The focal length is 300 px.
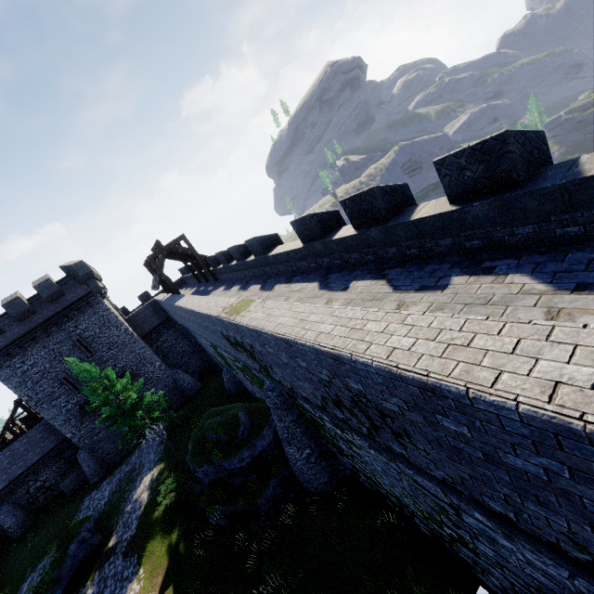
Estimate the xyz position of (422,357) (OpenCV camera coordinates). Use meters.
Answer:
(1.31, 0.63, 3.09)

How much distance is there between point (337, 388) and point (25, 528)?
130 feet

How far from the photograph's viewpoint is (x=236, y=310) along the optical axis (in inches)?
348

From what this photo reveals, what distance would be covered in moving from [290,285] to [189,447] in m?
15.1

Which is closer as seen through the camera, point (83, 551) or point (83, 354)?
point (83, 551)

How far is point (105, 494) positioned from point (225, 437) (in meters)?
16.6

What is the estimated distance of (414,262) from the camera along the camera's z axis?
736 centimetres

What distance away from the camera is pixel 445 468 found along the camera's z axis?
3885 mm

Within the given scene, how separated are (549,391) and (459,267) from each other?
4.40 meters

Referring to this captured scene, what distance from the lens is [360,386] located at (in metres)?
4.22

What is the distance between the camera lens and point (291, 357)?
5961mm

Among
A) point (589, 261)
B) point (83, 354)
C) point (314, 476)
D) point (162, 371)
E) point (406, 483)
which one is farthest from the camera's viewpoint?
point (162, 371)

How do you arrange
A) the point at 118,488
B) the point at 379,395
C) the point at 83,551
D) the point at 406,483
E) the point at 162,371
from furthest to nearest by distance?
1. the point at 162,371
2. the point at 118,488
3. the point at 83,551
4. the point at 406,483
5. the point at 379,395

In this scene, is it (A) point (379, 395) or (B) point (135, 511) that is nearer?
(A) point (379, 395)

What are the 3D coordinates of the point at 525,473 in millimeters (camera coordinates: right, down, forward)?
(2037, 1574, 2645)

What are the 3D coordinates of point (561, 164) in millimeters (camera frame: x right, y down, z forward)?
(4356, -2174, 4883)

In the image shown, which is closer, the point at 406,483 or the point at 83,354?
the point at 406,483

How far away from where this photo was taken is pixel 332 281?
30.8ft

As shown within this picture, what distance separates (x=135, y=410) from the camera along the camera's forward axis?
71.6ft

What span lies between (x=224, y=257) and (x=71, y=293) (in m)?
17.2

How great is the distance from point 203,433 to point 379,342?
1880 cm

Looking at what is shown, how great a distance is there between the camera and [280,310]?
6.68 meters

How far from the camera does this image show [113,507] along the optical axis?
22547 mm
